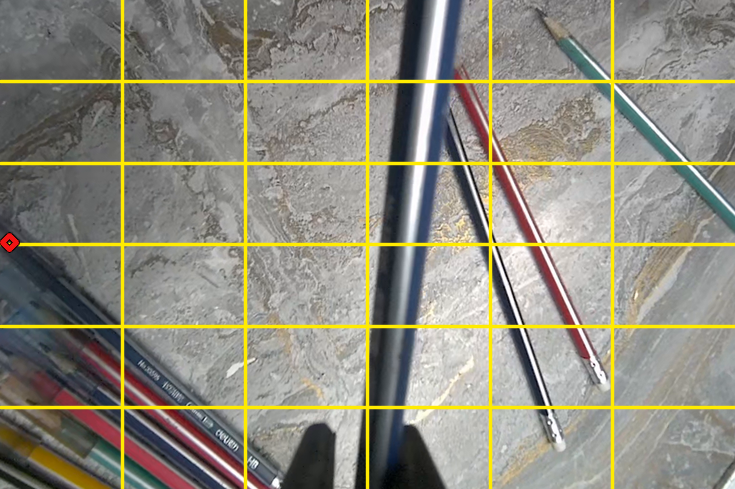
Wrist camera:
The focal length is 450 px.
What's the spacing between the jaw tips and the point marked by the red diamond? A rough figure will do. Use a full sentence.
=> The point marked by the red diamond is located 19 centimeters from the end effector's fingertips.
